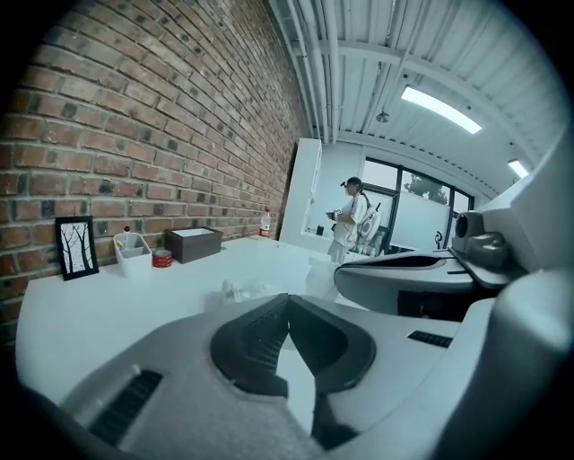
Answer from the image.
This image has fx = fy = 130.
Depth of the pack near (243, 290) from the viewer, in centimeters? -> ~23.9 centimeters.
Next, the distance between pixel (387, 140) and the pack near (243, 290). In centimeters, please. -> ~341.7 centimeters.
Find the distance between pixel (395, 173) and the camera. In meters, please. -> ~2.414 meters.
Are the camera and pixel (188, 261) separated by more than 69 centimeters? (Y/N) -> N.
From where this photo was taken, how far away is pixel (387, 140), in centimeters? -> ~210.8 centimeters.
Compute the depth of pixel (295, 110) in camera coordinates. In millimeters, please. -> ~1258 millimeters.
